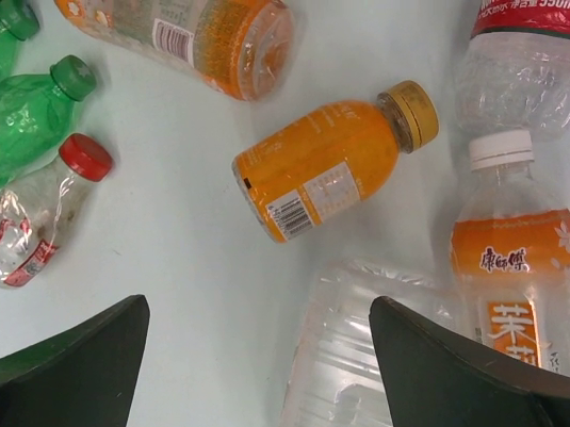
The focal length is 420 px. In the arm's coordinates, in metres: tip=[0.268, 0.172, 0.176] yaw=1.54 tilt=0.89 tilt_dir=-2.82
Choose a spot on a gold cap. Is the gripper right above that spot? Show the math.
Gold cap: pixel (411, 100)
Where the gripper would land: (323, 278)
Gap right in the image ≈ 0.044 m
Gap up in the image ≈ 0.098 m
Image right, in the arm's axes = (cos(yaw), sin(yaw)) = (cos(1.54), sin(1.54)) = (0.031, 1.000)
Image up, in the arm's axes = (-sin(yaw), cos(yaw)) = (-1.000, 0.031)
Move = gap right * image right + gap up * image up = 0.044 * (0.031, 1.000) + 0.098 * (-1.000, 0.031) = (-0.097, 0.047) m
Goal = tip + move = (0.268, 0.172) + (-0.097, 0.047) = (0.171, 0.219) m
Length of the move = sqrt((-0.097)^2 + 0.047^2) = 0.108 m
Lined up (within 0.02 m)? 0.108 >= 0.02, so no
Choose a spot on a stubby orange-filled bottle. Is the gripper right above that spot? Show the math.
Stubby orange-filled bottle: pixel (324, 164)
Where the gripper would land: (323, 278)
Gap right in the image ≈ 0.000 m
Gap up in the image ≈ 0.062 m
Image right, in the arm's axes = (cos(yaw), sin(yaw)) = (cos(1.54), sin(1.54)) = (0.031, 1.000)
Image up, in the arm's axes = (-sin(yaw), cos(yaw)) = (-1.000, 0.031)
Move = gap right * image right + gap up * image up = 0.000 * (0.031, 1.000) + 0.062 * (-1.000, 0.031) = (-0.062, 0.002) m
Goal = tip + move = (0.268, 0.172) + (-0.062, 0.002) = (0.206, 0.174) m
Length of the move = sqrt((-0.062)^2 + 0.002^2) = 0.062 m
Lined up (within 0.02 m)? 0.062 >= 0.02, so no
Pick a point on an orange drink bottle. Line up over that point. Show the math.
Orange drink bottle: pixel (229, 42)
Where the gripper would land: (323, 278)
Gap right in the image ≈ -0.055 m
Gap up in the image ≈ 0.137 m
Image right, in the arm's axes = (cos(yaw), sin(yaw)) = (cos(1.54), sin(1.54)) = (0.031, 1.000)
Image up, in the arm's axes = (-sin(yaw), cos(yaw)) = (-1.000, 0.031)
Move = gap right * image right + gap up * image up = -0.055 * (0.031, 1.000) + 0.137 * (-1.000, 0.031) = (-0.139, -0.051) m
Goal = tip + move = (0.268, 0.172) + (-0.139, -0.051) = (0.129, 0.121) m
Length of the move = sqrt((-0.139)^2 + (-0.051)^2) = 0.148 m
Already lined up (within 0.02 m)? 0.148 >= 0.02, so no
